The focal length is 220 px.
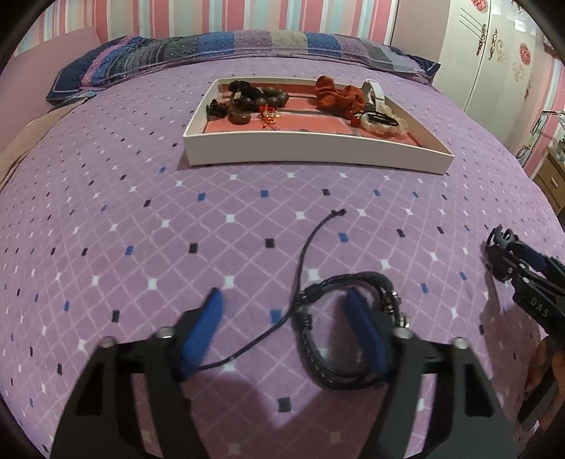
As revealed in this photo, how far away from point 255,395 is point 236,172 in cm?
17.8

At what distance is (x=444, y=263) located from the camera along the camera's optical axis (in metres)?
0.145

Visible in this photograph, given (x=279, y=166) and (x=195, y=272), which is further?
(x=279, y=166)

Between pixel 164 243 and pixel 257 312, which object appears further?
pixel 164 243

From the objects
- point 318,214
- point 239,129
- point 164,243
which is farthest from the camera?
point 239,129

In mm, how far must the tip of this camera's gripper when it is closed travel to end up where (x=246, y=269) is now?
26

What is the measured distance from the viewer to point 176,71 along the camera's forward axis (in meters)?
0.568

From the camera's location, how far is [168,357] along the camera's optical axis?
0.058m

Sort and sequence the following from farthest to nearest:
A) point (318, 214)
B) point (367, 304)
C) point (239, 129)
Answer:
1. point (239, 129)
2. point (318, 214)
3. point (367, 304)

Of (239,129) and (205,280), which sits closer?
(205,280)

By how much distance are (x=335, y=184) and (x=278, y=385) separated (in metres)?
0.169

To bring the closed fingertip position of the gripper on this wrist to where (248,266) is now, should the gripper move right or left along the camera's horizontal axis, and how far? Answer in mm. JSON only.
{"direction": "left", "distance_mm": 22}

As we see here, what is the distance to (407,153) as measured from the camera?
0.686 ft

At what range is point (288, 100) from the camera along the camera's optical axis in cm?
32.7

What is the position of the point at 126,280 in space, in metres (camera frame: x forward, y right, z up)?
(0.119, -0.108, -0.034)

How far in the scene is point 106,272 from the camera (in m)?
0.119

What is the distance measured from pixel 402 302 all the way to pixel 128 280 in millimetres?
185

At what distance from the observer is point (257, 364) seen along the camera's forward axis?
99 millimetres

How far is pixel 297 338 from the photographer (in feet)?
0.358

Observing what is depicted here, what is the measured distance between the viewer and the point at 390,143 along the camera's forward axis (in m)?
0.199

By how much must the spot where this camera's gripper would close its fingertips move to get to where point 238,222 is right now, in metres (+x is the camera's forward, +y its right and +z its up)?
(0.027, -0.032, 0.041)

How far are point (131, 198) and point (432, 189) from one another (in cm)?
32.6

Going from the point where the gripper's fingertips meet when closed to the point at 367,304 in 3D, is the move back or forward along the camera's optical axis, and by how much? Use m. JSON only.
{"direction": "back", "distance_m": 0.037}

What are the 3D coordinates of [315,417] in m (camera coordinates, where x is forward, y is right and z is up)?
(0.081, 0.017, -0.097)

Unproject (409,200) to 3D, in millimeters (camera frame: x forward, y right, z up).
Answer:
(192, 129, 32)

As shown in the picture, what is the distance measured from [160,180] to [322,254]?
16.6 cm

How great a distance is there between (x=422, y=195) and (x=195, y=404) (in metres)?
0.268
